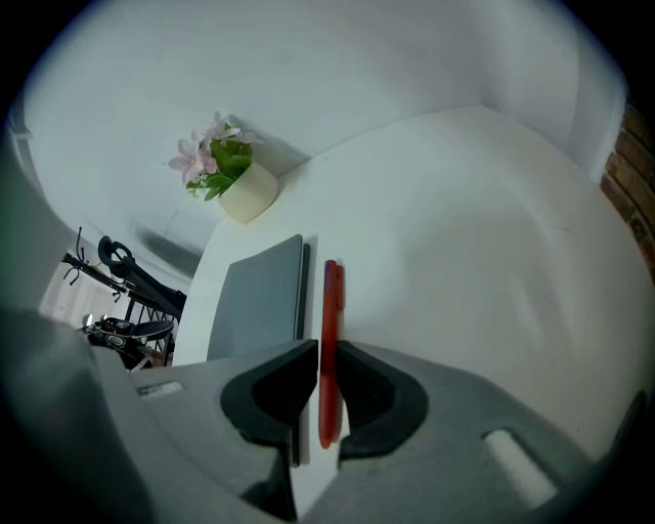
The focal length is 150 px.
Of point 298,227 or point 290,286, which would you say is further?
point 298,227

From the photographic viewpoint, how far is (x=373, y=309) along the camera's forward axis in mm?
113

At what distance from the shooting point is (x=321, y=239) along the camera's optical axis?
17.4cm

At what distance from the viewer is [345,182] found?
206 millimetres

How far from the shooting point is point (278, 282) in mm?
160

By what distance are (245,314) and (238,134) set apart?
1.023 feet

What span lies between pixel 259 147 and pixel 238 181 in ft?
0.411

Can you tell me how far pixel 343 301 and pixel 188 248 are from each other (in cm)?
88.9

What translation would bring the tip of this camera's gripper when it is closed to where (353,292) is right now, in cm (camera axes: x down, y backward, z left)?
(-2.8, -2.0, -2.9)

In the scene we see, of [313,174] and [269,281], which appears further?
[313,174]

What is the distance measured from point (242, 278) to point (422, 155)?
29.6 cm

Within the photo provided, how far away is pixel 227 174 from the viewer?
236 mm

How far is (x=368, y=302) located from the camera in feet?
0.383

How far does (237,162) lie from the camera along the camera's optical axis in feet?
0.749

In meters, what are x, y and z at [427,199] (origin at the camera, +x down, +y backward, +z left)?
(-0.063, -0.131, -0.099)

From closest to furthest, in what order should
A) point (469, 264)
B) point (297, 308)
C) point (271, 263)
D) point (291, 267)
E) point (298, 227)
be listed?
point (469, 264) < point (297, 308) < point (291, 267) < point (271, 263) < point (298, 227)

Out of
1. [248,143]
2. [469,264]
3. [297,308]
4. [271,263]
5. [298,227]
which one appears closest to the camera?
[469,264]

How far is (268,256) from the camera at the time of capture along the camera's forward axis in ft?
0.624

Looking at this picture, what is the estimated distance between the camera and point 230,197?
0.258 metres

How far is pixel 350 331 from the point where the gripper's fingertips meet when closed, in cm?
2.6

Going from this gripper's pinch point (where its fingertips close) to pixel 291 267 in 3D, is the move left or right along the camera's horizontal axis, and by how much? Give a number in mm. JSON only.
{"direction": "left", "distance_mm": 31}

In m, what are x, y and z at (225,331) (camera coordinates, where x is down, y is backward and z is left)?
(0.088, -0.167, 0.129)

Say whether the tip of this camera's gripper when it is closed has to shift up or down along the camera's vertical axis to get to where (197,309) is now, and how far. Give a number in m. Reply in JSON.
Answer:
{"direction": "down", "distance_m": 0.050}

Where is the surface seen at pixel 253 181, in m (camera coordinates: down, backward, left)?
(-0.153, -0.257, 0.140)

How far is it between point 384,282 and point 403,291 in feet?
0.054

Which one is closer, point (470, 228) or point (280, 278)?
point (470, 228)

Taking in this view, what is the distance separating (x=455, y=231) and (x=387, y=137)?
22.5cm
